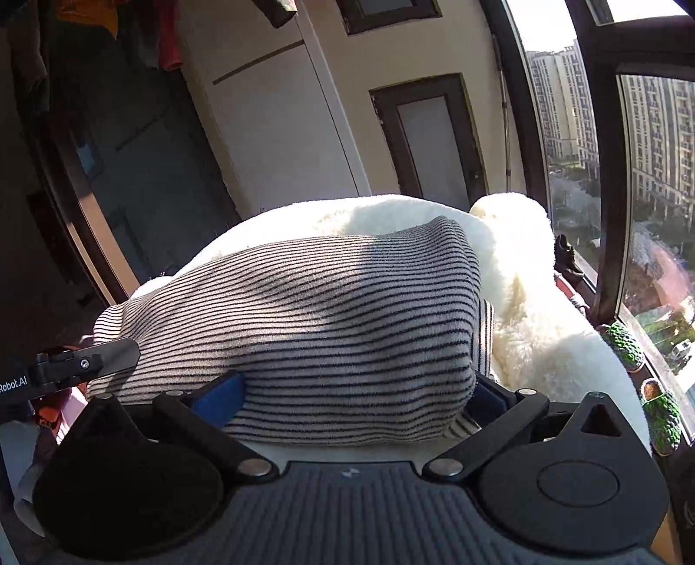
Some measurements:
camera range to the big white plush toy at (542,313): 0.18 metres
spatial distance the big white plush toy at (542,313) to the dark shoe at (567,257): 1.33 metres
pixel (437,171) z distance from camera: 1.49 metres
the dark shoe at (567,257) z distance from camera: 1.20 metres
